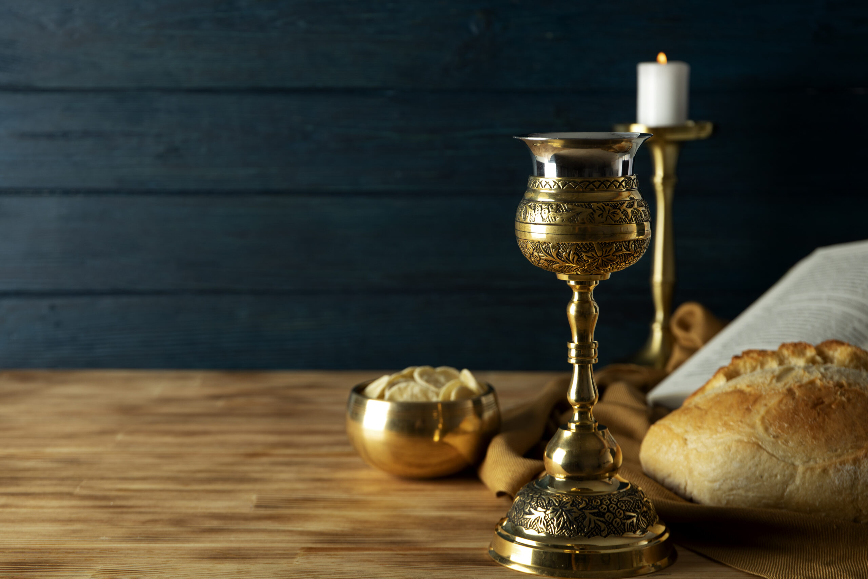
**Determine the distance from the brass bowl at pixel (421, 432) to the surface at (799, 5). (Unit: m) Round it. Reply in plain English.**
0.7 m

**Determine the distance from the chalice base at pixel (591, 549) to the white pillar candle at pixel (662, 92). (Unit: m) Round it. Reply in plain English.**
0.5 m

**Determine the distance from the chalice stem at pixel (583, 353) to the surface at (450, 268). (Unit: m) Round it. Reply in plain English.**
0.6 m

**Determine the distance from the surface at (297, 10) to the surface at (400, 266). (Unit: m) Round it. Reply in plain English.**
0.3 m

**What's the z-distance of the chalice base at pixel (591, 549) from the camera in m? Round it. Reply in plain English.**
The depth is 0.7 m.

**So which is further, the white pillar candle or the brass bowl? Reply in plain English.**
The white pillar candle is the farther one.

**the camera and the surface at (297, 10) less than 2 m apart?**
Yes

